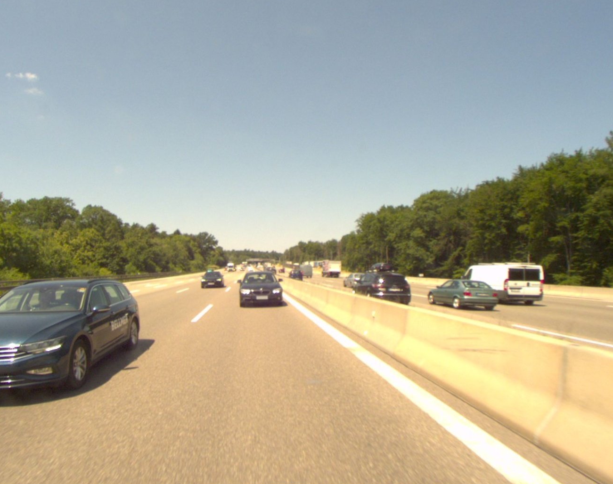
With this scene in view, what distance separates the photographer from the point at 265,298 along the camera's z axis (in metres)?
19.3

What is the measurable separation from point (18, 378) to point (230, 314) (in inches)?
421

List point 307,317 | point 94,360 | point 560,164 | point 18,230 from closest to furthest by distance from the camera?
point 94,360
point 307,317
point 18,230
point 560,164

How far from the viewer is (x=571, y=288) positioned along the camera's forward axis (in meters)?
22.0

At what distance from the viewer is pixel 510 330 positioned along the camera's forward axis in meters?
13.9

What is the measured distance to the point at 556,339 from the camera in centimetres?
1227

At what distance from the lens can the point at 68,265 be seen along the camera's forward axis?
50.9 meters

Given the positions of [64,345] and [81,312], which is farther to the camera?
[81,312]

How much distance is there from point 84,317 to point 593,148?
90.8 m

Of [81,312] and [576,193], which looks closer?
[81,312]

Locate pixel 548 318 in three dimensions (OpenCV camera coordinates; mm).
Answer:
(9210, 3092, 18110)

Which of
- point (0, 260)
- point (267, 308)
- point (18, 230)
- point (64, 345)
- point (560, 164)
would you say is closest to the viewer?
point (64, 345)

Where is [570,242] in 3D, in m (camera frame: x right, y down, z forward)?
(46.91, 0.67, 86.29)

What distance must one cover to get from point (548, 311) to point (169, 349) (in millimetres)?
18642

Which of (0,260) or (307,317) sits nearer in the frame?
(307,317)

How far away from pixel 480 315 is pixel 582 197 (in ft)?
220

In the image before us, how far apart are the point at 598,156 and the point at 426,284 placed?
72.9 m

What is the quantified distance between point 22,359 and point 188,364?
3092 millimetres

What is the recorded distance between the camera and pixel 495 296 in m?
17.6

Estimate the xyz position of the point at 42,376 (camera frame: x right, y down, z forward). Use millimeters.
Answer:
(-3134, 1585, 4548)

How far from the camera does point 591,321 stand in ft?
57.1

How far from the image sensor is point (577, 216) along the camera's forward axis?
7569 cm

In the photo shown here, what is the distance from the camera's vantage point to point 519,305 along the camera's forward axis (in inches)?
678
